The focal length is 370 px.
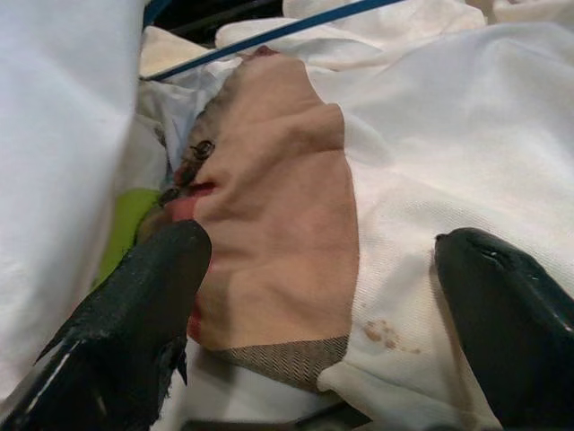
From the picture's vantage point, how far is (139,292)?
65mm

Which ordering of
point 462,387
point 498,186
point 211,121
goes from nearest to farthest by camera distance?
point 462,387
point 498,186
point 211,121

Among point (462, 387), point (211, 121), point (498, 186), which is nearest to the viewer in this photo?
point (462, 387)

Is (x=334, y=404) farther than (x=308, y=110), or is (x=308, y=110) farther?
(x=308, y=110)

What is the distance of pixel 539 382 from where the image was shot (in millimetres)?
62

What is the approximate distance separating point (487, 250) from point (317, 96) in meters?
0.10

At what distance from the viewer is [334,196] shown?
0.13 metres

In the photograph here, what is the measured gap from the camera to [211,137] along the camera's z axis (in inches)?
6.41

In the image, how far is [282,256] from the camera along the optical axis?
0.398 ft

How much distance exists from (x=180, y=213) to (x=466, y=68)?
13.2cm

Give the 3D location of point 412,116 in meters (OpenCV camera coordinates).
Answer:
(0.048, -0.040, 0.145)

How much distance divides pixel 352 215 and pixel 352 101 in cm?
5.7

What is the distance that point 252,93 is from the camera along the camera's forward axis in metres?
0.17

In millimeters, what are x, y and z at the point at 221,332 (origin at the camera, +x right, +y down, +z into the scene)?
(-22, 37, 114)

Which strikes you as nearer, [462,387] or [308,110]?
[462,387]

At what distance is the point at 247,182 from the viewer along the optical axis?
0.445ft

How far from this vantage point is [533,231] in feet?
0.35

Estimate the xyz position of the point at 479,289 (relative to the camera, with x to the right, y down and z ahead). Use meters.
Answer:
(0.041, 0.017, 0.080)

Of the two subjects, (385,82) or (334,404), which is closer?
(334,404)

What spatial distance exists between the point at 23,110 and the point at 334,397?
4.73 inches

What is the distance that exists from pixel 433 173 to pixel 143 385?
11.1cm

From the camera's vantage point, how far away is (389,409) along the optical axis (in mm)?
94

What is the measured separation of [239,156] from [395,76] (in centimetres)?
7.7
